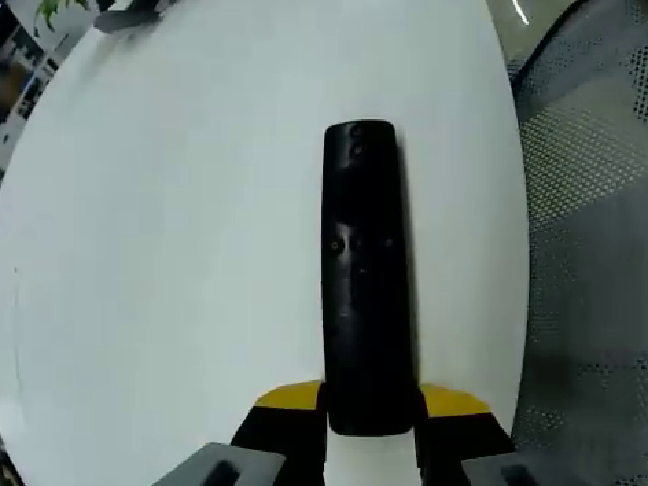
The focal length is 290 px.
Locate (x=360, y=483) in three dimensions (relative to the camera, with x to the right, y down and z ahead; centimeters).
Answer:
(1.2, 12.4, 11.1)

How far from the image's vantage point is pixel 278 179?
0.160m

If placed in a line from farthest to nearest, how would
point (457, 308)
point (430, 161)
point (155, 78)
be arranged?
point (155, 78) → point (430, 161) → point (457, 308)

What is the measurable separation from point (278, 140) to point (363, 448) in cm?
17.5

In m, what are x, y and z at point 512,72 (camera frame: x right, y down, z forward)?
(0.124, -0.120, 0.142)

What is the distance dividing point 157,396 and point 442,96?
0.262 m

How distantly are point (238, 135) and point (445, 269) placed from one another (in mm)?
149

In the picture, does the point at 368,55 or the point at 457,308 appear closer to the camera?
the point at 457,308

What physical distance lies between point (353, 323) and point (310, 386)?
30 millimetres

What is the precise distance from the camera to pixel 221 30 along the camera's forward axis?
224 mm

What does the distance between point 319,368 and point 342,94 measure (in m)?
0.159

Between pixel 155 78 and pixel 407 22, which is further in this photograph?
pixel 155 78

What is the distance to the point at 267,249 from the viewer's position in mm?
151

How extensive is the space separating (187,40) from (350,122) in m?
0.263

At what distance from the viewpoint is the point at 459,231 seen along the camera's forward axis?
13.1cm

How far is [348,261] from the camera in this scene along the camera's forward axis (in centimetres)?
11.2

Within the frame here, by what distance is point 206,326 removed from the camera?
0.149 meters

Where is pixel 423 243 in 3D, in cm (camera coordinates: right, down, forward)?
(4.8, 0.0, 13.4)

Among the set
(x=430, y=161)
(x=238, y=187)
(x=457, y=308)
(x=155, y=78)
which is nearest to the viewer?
(x=457, y=308)

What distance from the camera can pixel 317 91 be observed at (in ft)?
0.563

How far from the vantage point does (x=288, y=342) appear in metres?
0.137

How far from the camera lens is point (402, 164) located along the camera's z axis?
0.480 feet

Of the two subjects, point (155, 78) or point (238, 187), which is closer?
point (238, 187)
